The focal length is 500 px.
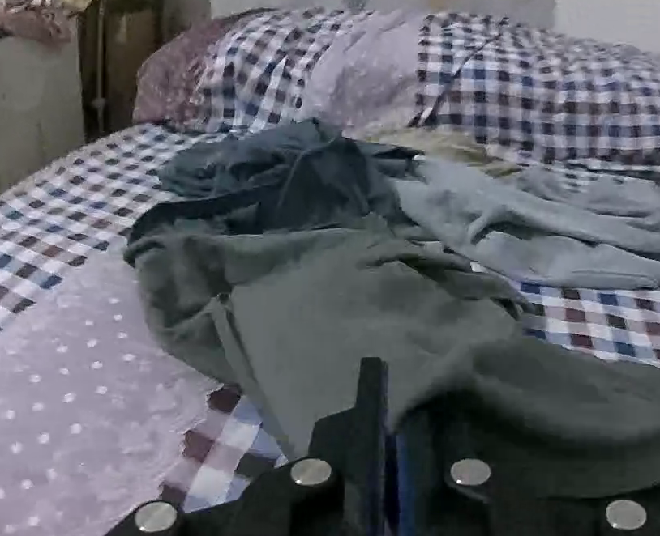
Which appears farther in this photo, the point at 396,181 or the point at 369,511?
the point at 396,181

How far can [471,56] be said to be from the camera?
0.905 m

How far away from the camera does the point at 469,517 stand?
0.233ft

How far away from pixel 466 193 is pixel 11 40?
109.2cm

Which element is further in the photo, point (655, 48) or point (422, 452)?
point (655, 48)

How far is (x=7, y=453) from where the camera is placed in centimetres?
31.5

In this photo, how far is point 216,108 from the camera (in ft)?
3.243

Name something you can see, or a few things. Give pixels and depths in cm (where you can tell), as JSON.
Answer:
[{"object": "green garment", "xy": [392, 331]}, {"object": "bed", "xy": [12, 412], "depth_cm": 34.0}]

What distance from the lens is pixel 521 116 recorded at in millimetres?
897

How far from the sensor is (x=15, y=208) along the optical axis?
63.5 centimetres

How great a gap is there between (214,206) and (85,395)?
29.9 centimetres

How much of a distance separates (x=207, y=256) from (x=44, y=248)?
27.0cm

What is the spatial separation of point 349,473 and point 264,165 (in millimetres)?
547

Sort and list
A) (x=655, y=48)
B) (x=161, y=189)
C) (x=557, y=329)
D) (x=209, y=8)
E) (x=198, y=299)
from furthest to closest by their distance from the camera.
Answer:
(x=209, y=8) > (x=655, y=48) > (x=161, y=189) > (x=557, y=329) > (x=198, y=299)

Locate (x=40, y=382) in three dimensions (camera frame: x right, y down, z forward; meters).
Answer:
(-0.248, 0.099, 0.367)

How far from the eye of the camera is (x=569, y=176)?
872 millimetres

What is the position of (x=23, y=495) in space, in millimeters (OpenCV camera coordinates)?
(-231, 169, 292)

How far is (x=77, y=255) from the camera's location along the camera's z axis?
54.0 centimetres
